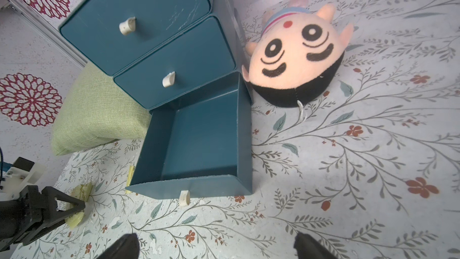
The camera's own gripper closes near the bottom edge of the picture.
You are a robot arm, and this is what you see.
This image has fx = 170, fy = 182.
- Relative to my fingertips, how far to the side is the teal drawer chest at (167, 46)?
A. left 6.7 cm
B. right 6.7 cm
- A. left 6.7 cm
- Move the jaws to point at the plush toy at (297, 53): how far each way?
A. right 9.4 cm and up 9.3 cm
B. left 9.4 cm and up 9.3 cm
C. left 9.4 cm and down 9.3 cm
D. right 9.4 cm and down 9.3 cm
- A. right 9.4 cm and up 9.3 cm
- In gripper-forward terms, how far away is the teal drawer chest at (167, 46) from the tips?
A. 10.4 cm
B. 19.0 cm
C. 5.6 cm
- B. 19.0 cm
- Moving forward 10 cm along where it's aimed, does the hand stay short of the plush toy at (297, 53)?
A. No
B. Yes
- B. Yes
